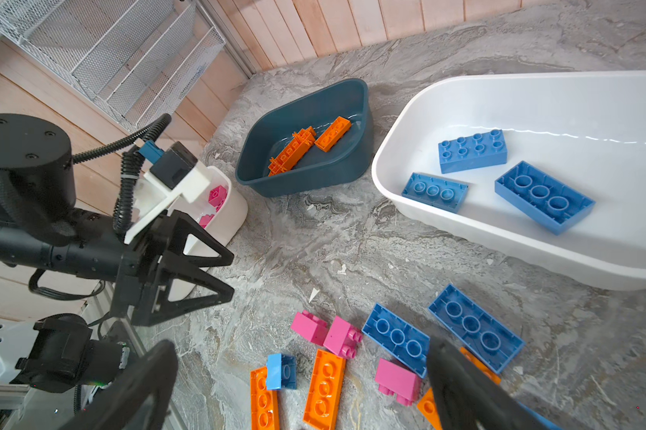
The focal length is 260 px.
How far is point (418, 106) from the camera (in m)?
0.321
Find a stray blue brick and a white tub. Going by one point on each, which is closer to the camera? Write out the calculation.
Stray blue brick: pixel (494, 343), depth ~ 21.3 cm
White tub: pixel (597, 126), depth ~ 24.3 cm
Depths: 21.3 < 24.3
Closer to the camera: stray blue brick
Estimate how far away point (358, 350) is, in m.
0.278
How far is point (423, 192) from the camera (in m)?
0.310
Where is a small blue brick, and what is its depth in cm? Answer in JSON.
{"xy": [436, 192], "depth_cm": 30.3}
